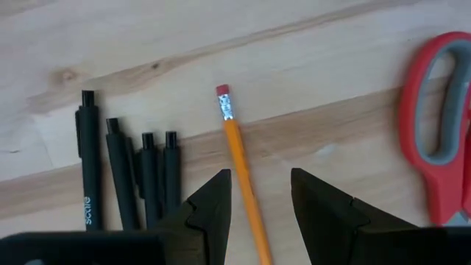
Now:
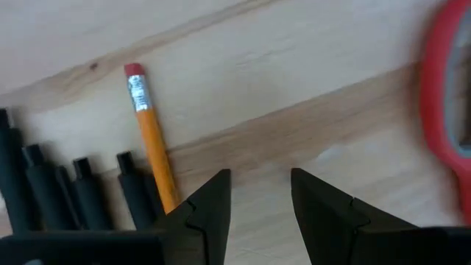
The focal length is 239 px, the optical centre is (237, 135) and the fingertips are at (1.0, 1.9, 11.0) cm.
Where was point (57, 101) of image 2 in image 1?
[127, 88]
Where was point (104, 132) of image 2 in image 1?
[159, 114]
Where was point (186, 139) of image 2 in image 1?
[217, 127]
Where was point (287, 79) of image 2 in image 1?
[300, 89]
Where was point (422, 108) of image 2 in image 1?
[400, 124]
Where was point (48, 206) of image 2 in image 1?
[117, 165]
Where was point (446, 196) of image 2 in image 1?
[417, 195]
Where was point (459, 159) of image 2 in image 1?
[427, 167]
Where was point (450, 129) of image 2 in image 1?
[419, 144]
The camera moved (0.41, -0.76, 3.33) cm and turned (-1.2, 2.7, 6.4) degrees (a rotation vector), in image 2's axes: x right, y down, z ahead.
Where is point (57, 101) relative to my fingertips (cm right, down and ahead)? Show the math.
In image 1: (127, 88)
Lens distortion: small
Without the rotation = (127, 88) rotated by (1.2, -2.7, -6.4) degrees = (108, 95)
Disparity in x = 108 - 57 = 51 px
Pixels from centre = 108 - 237 = -129 px
Depth = (focal length · move right - pixels from centre · move ahead) / disparity = (239 · 0.41 - (-129) · 3.33) / 51 = (97.99 - (-429.57)) / 51 = 527.56 / 51 = 10.3 cm
Right of the camera ≈ -7.9 cm
Down from the camera ≈ -1.5 cm
Offset = (right, down, depth) - fingertips = (-7.9, -1.5, 10.3) - (1.0, 1.9, 11.0) = (-8.9, -3.4, -0.7) cm
Between the fingers? no
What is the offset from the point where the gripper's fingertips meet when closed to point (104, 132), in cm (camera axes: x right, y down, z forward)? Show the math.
In image 1: (159, 114)
Lens distortion: small
Without the rotation = (159, 114) rotated by (1.2, -2.7, -6.4) degrees = (144, 118)
Disparity in x = 144 - 104 = 40 px
Pixels from centre = 144 - 237 = -93 px
Depth = (focal length · move right - pixels from centre · move ahead) / disparity = (239 · 0.41 - (-93) · 3.33) / 40 = (97.99 - (-309.69)) / 40 = 407.68 / 40 = 10.2 cm
Right of the camera = (x - centre x) · depth / focal length = (104 - 237) · 10.2 / 239 = -5.7 cm
Down from the camera = (y - centre y) · depth / focal length = (132 - 135) · 10.2 / 239 = -0.1 cm
Offset = (right, down, depth) - fingertips = (-5.7, -0.1, 10.2) - (1.0, 1.9, 11.0) = (-6.7, -2.0, -0.8) cm
Between the fingers? no
